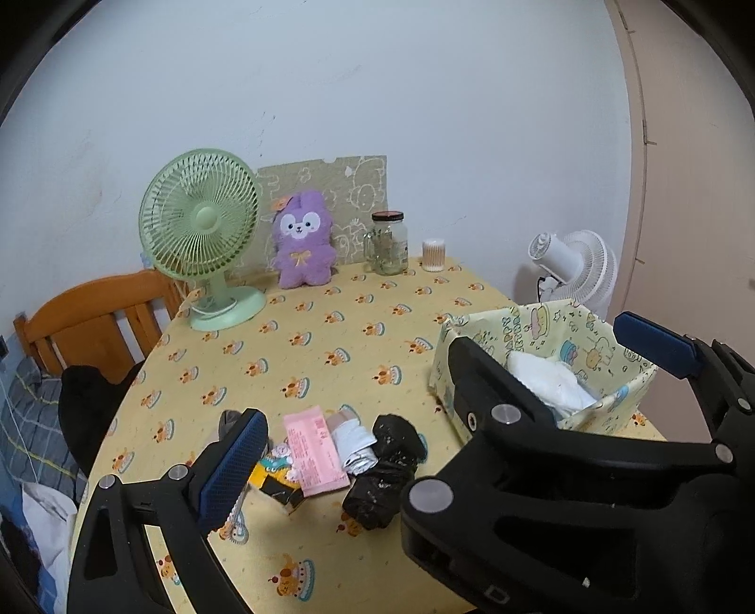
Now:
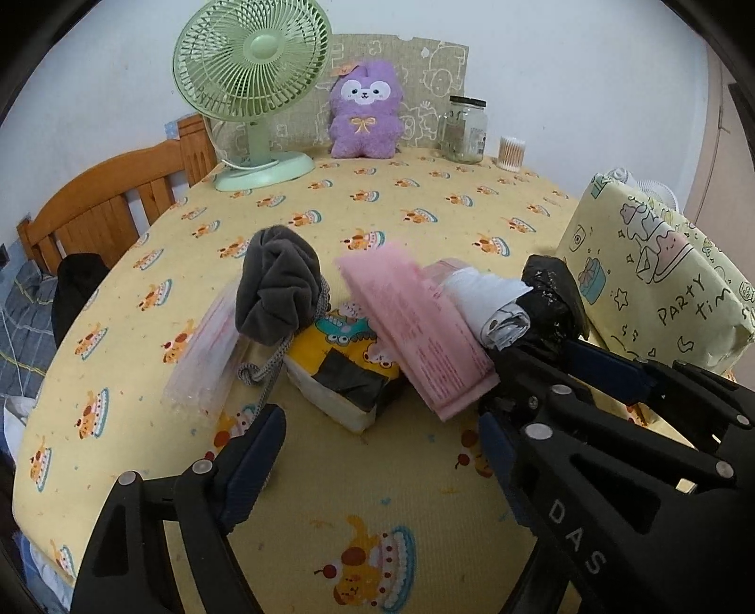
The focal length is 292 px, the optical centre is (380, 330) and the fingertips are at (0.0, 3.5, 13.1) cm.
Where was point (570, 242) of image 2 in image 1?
[435, 372]
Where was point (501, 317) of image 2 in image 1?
[353, 458]
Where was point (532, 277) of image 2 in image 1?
[378, 429]
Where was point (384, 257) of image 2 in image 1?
[301, 416]
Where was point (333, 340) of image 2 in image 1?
[268, 470]
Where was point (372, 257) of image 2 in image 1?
[294, 416]
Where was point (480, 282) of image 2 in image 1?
[351, 433]
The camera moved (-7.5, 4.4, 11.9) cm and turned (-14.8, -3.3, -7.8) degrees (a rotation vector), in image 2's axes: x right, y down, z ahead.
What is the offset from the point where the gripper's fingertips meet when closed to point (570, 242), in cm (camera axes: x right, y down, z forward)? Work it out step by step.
Same point in image 1: (435, 372)
Lens distortion: too large to triangulate
Estimated depth ≈ 18.7 cm
Right of the camera ≈ 15.0 cm
Down from the camera ≈ -7.0 cm
Offset = (right, down, depth) − fingertips = (15.0, -7.0, 18.7) − (0.0, 3.5, 13.1) = (15.0, -10.5, 5.6) cm
Would closing now pinch that exact spot? no
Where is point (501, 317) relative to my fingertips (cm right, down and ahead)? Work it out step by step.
Same point in image 1: (353, 458)
Lens distortion: too large to triangulate
Estimated depth ≈ 12.4 cm
Right of the camera ≈ 5.5 cm
Down from the camera ≈ -0.6 cm
Offset = (right, down, depth) − fingertips = (5.5, -0.6, 12.4) − (0.0, 3.5, 13.1) = (5.5, -4.1, -0.7) cm
Would closing now pinch that exact spot? no
